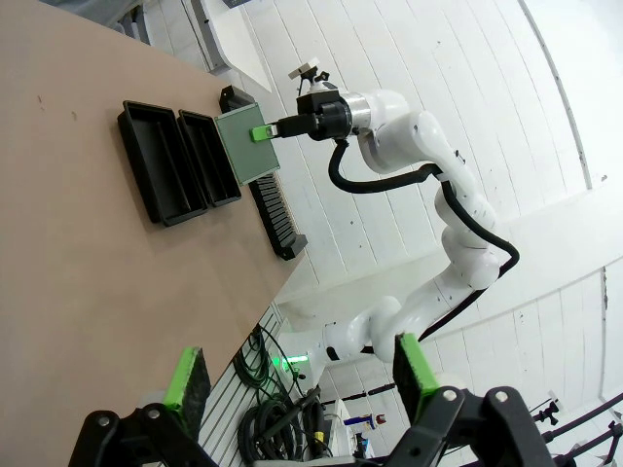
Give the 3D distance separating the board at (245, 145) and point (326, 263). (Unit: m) 1.64 metres.
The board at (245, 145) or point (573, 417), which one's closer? The board at (245, 145).
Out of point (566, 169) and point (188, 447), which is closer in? Point (188, 447).
